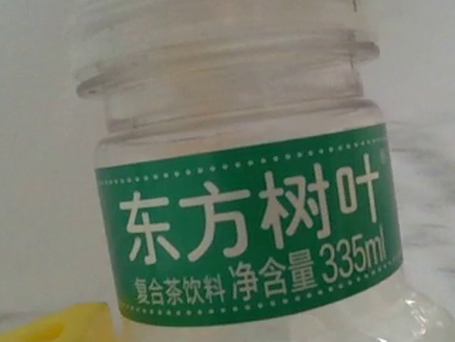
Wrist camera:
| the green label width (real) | 2.3 cm |
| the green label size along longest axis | 4.3 cm |
